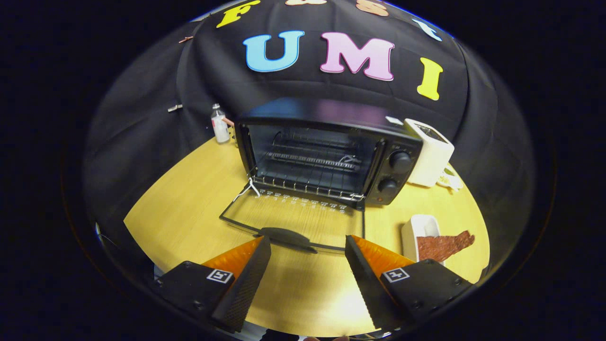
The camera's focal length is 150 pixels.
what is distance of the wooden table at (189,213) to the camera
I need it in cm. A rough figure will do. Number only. 28
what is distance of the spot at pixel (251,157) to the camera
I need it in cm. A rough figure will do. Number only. 32
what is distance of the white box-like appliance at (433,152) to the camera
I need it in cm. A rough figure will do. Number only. 30
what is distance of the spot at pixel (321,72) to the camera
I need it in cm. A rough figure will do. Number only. 58
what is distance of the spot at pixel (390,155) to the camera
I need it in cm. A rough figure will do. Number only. 23
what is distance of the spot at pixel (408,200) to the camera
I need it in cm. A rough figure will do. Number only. 32
